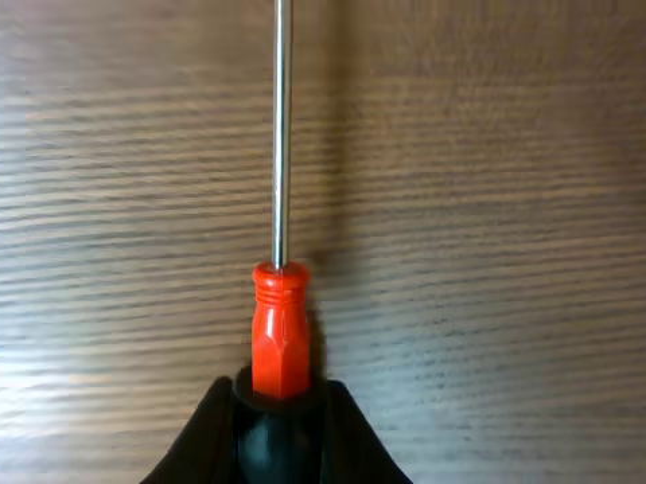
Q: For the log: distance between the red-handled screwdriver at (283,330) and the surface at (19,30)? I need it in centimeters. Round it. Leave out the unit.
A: 7
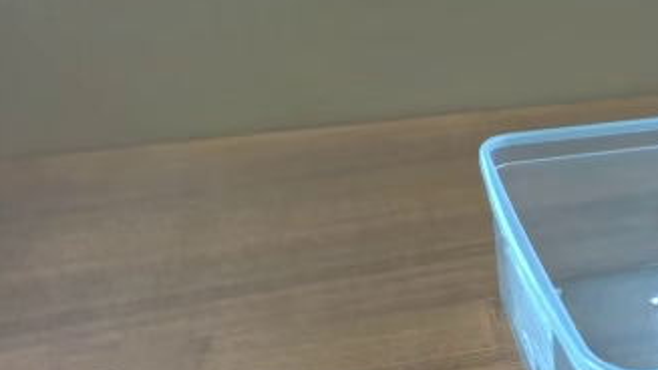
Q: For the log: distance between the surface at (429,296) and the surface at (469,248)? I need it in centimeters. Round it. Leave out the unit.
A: 6
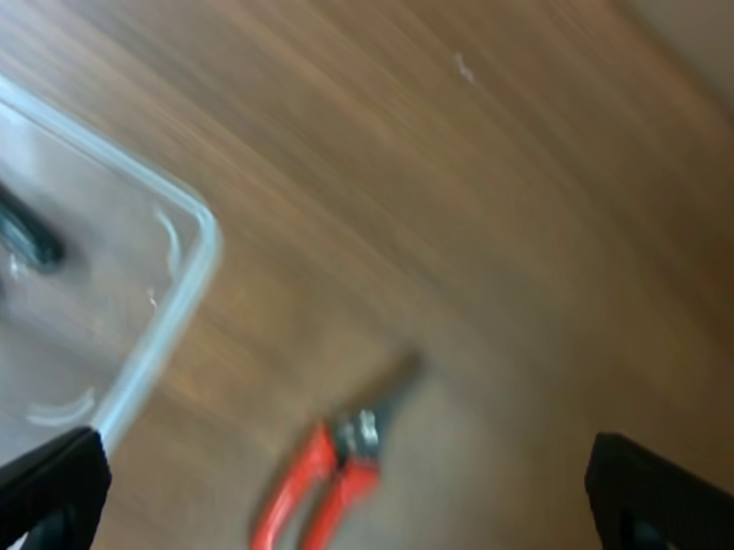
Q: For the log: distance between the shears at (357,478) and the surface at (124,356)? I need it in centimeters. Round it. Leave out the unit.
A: 17
